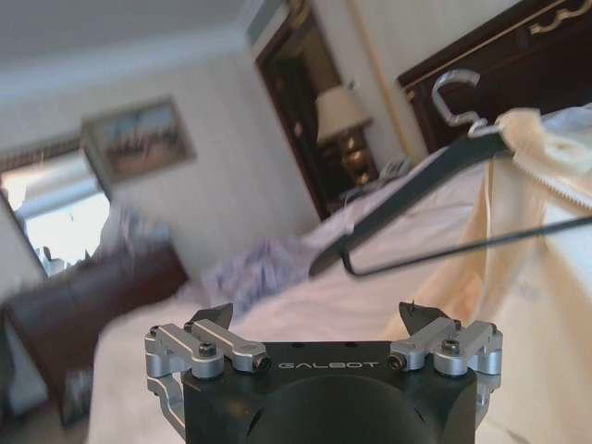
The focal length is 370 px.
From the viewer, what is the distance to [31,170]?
9.254 ft

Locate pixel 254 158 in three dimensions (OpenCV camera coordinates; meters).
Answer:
(-0.436, -0.697, 3.711)

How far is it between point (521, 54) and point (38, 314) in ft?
10.52

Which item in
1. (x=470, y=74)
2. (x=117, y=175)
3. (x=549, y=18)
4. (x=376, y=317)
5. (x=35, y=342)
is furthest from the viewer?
(x=117, y=175)

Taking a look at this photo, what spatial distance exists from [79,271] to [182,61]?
2127 millimetres

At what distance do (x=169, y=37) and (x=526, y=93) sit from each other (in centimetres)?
300.1

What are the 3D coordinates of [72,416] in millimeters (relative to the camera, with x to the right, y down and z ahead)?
(-1414, 1191, 2270)

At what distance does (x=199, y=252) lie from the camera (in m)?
3.42

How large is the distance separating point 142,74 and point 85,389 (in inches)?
102.99

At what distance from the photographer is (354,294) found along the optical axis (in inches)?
29.73

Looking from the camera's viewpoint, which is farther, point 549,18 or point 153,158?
point 153,158

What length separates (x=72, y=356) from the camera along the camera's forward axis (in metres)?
2.51

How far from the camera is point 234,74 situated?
3656 millimetres

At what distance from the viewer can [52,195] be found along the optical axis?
287.0 cm

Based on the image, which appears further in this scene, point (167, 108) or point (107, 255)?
point (167, 108)

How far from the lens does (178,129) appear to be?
3.38 m

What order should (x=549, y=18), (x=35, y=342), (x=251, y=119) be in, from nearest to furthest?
1. (x=549, y=18)
2. (x=35, y=342)
3. (x=251, y=119)

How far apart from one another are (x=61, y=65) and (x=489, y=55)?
317.6 cm

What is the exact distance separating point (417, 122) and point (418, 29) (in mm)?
535

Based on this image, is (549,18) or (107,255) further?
(107,255)

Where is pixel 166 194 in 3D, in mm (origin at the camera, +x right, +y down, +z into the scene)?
(-1188, -295, 3309)

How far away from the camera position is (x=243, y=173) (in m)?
3.65

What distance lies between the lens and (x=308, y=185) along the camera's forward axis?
3.89 m
